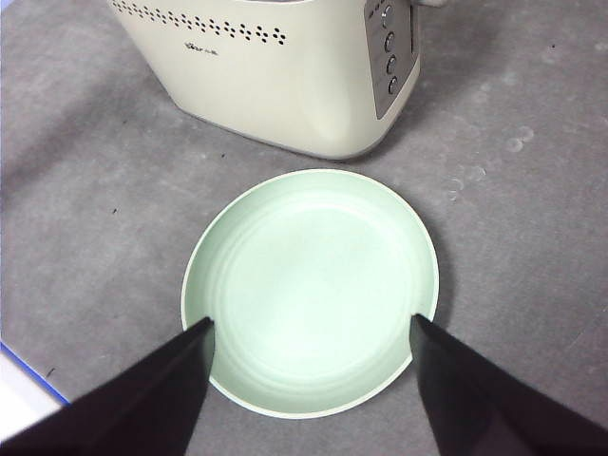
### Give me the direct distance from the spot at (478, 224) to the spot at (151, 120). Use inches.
~14.6 inches.

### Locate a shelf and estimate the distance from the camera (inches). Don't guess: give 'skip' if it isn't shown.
skip

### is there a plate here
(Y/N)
Y.

